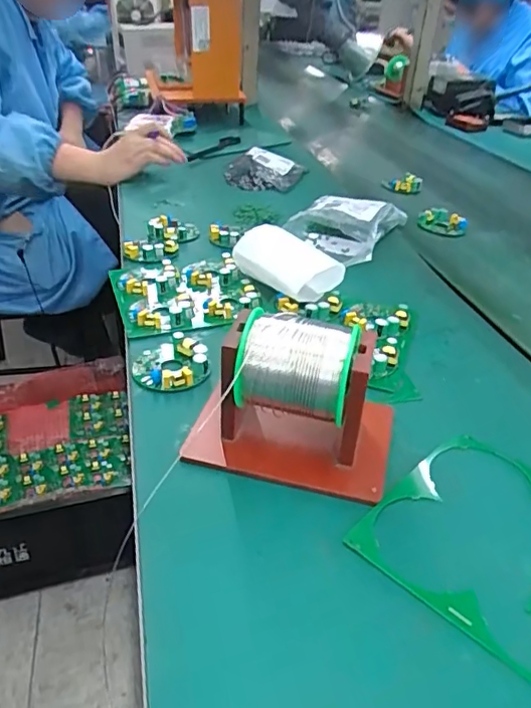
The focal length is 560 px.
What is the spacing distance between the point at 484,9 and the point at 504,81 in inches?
7.92

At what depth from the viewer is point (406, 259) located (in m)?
0.688

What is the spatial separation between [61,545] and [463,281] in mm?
869

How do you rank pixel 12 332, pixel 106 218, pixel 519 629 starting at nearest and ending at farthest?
pixel 519 629, pixel 106 218, pixel 12 332

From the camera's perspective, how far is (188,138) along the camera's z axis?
1114 mm

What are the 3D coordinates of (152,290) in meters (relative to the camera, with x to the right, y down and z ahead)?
(-0.117, -0.066, 0.577)

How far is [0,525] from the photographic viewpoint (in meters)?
0.975

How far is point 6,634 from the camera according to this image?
3.348 ft

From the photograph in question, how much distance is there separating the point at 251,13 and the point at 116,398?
884 mm

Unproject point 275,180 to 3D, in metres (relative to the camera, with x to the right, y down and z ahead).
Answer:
(0.015, -0.267, 0.858)

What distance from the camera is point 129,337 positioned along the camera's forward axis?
52.0 centimetres

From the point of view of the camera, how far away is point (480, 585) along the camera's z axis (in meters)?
0.314

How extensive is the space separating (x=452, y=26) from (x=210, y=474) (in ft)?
5.443

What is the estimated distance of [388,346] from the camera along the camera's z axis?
48.4cm

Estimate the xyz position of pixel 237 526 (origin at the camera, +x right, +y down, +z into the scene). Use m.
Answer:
(-0.017, 0.108, 0.349)

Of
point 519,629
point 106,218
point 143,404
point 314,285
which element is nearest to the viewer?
point 519,629

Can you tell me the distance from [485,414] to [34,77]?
113.6 cm

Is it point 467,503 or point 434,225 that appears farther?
point 434,225

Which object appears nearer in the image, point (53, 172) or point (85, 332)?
point (53, 172)

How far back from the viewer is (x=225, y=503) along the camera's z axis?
35.8cm

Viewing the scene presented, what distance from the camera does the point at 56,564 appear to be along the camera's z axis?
1078 millimetres

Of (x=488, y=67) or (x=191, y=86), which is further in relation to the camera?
(x=488, y=67)

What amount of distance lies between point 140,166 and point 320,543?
703mm
